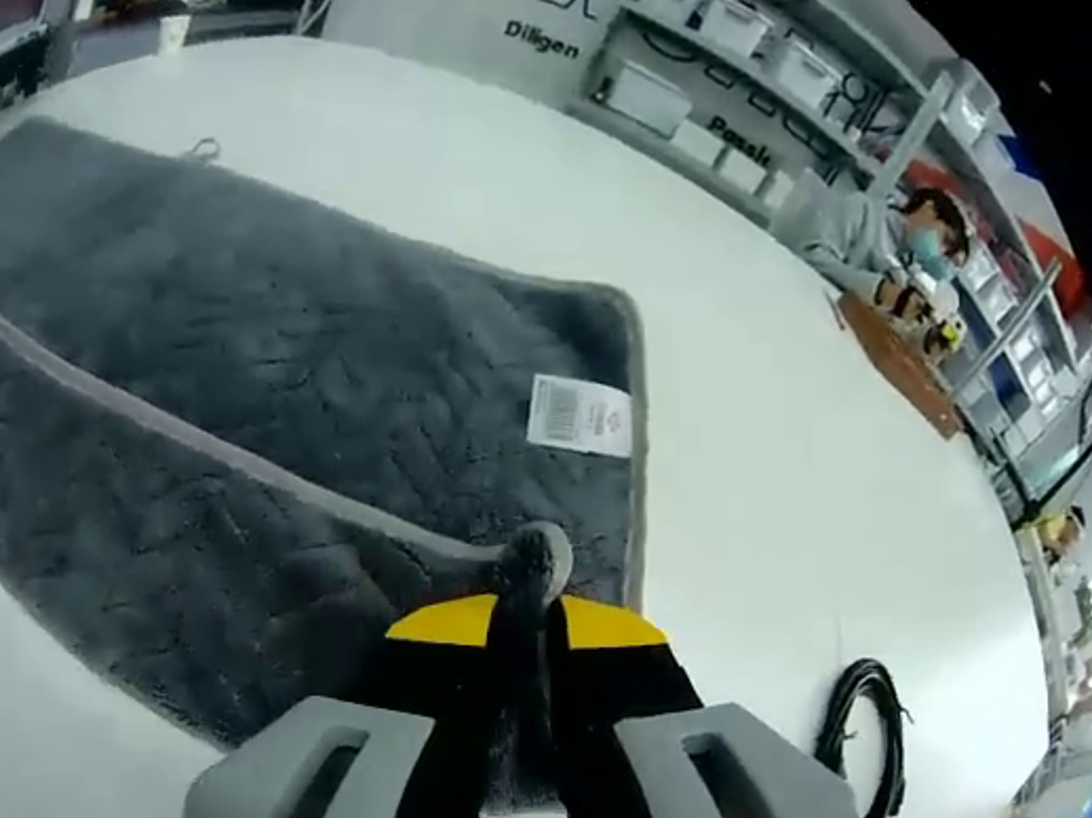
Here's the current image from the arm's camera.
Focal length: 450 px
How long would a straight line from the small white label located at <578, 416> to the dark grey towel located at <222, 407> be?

The 3D distance between the small white label located at <578, 416> and the dark grey towel located at <222, 407> comes to 14.2 centimeters.

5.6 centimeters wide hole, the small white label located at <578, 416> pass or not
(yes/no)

yes

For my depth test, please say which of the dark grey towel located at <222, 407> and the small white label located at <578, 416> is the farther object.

Between the dark grey towel located at <222, 407> and the small white label located at <578, 416>, the greater distance from the camera belongs to the small white label.

